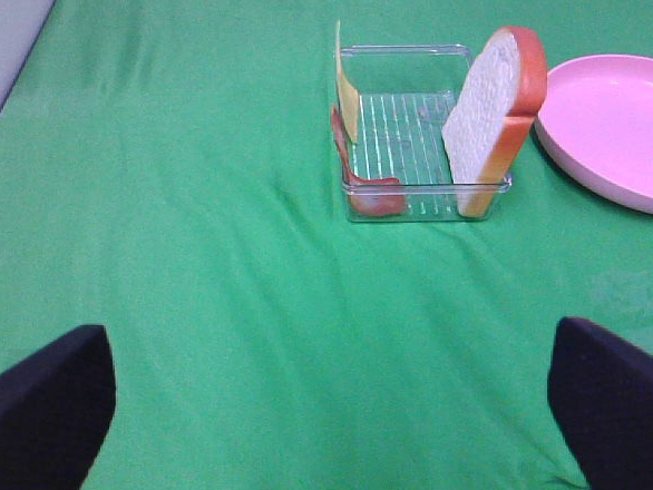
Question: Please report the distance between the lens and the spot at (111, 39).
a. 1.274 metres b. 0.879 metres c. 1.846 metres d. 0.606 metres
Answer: d

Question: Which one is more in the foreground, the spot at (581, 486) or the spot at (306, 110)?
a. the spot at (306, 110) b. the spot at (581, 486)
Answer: b

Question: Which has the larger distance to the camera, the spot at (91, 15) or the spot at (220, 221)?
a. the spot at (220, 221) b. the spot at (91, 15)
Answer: b

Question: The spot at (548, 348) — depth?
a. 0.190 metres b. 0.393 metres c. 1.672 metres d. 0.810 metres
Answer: b

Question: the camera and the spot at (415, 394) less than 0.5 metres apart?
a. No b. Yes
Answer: b

